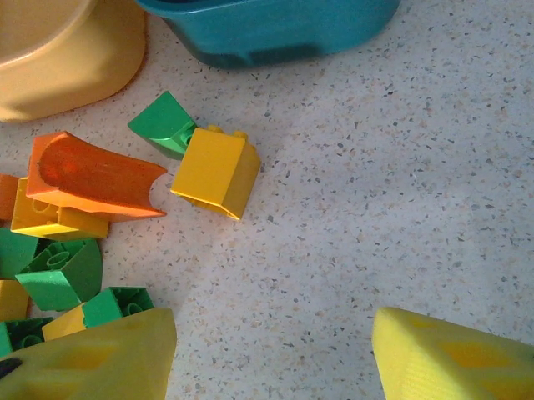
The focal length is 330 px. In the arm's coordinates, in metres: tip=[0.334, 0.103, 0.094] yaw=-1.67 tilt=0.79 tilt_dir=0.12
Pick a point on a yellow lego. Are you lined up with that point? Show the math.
Yellow lego: pixel (215, 177)
Spot straight below the gripper: (308, 316)
Offset right in the image ~ -0.040 m
Offset up in the image ~ 0.069 m
Image right, in the arm's axes = (cos(yaw), sin(yaw)) = (cos(-1.67), sin(-1.67)) = (-0.099, -0.995)
Image up, in the arm's axes = (-sin(yaw), cos(yaw)) = (0.995, -0.099)
Move = offset right * image right + offset up * image up = -0.040 * (-0.099, -0.995) + 0.069 * (0.995, -0.099) = (0.073, 0.033) m
New position = tip + move = (0.334, 0.103) + (0.073, 0.033) = (0.407, 0.136) m
Length of the move = sqrt(0.073**2 + 0.033**2) = 0.080 m
Lined up (within 0.02 m)? 0.080 >= 0.02, so no
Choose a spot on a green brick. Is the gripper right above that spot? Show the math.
Green brick: pixel (115, 303)
Spot straight below the gripper: (308, 316)
Offset right in the image ~ -0.092 m
Offset up in the image ~ 0.007 m
Image right, in the arm's axes = (cos(yaw), sin(yaw)) = (cos(-1.67), sin(-1.67)) = (-0.099, -0.995)
Image up, in the arm's axes = (-sin(yaw), cos(yaw)) = (0.995, -0.099)
Move = offset right * image right + offset up * image up = -0.092 * (-0.099, -0.995) + 0.007 * (0.995, -0.099) = (0.016, 0.091) m
New position = tip + move = (0.334, 0.103) + (0.016, 0.091) = (0.350, 0.194) m
Length of the move = sqrt(0.016**2 + 0.091**2) = 0.092 m
Lined up (within 0.02 m)? 0.092 >= 0.02, so no
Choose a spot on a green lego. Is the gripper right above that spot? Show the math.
Green lego: pixel (62, 278)
Spot straight below the gripper: (308, 316)
Offset right in the image ~ -0.131 m
Offset up in the image ~ 0.021 m
Image right, in the arm's axes = (cos(yaw), sin(yaw)) = (cos(-1.67), sin(-1.67)) = (-0.099, -0.995)
Image up, in the arm's axes = (-sin(yaw), cos(yaw)) = (0.995, -0.099)
Move = offset right * image right + offset up * image up = -0.131 * (-0.099, -0.995) + 0.021 * (0.995, -0.099) = (0.034, 0.128) m
New position = tip + move = (0.334, 0.103) + (0.034, 0.128) = (0.368, 0.231) m
Length of the move = sqrt(0.034**2 + 0.128**2) = 0.132 m
Lined up (within 0.02 m)? 0.132 >= 0.02, so no
